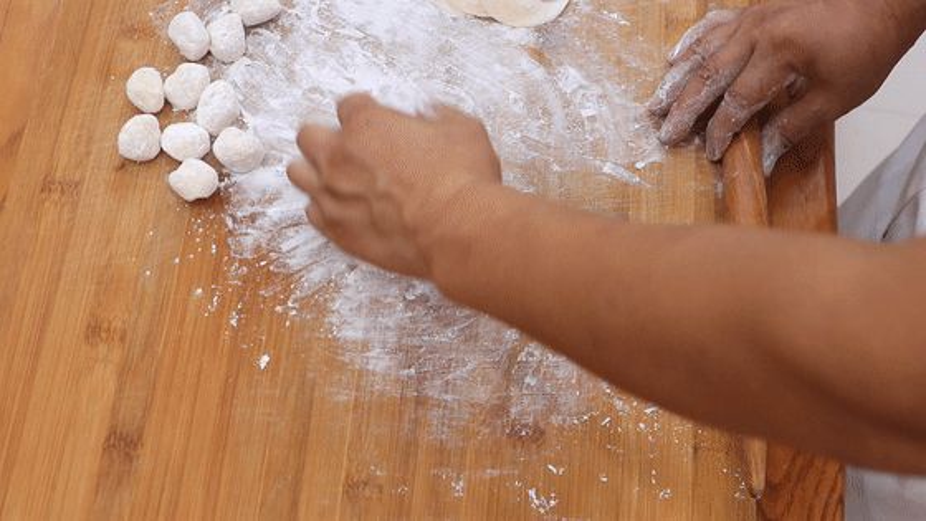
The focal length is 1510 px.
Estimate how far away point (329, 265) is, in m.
0.889
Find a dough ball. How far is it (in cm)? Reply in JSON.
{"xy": [219, 108], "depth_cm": 91.2}
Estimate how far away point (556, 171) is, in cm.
92.1
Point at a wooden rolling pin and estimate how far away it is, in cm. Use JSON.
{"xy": [748, 214], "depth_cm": 88.2}
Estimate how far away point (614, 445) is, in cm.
85.5
